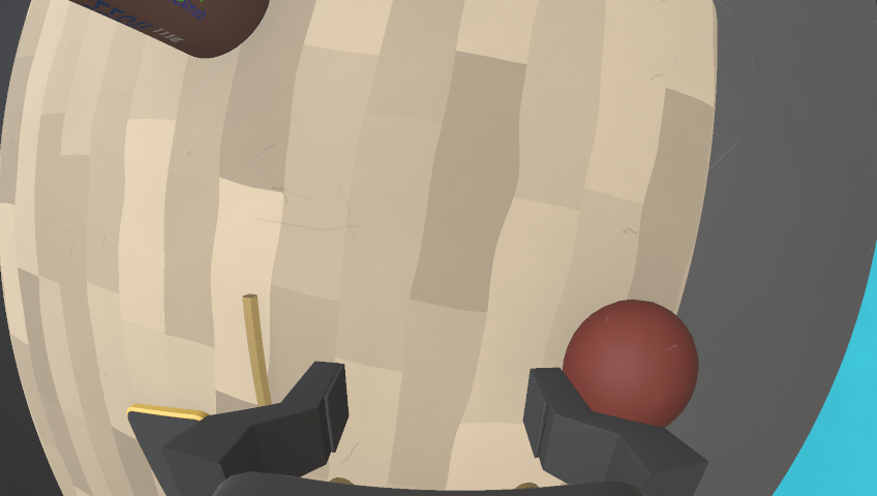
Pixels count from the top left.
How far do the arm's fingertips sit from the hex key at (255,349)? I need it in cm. 8.6cm
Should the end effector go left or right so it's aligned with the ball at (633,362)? right
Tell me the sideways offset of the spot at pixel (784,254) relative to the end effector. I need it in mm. right: 200mm
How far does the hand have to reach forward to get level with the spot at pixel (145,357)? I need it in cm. 3.3cm
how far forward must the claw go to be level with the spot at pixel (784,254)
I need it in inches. 1.6in
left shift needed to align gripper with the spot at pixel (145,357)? yes
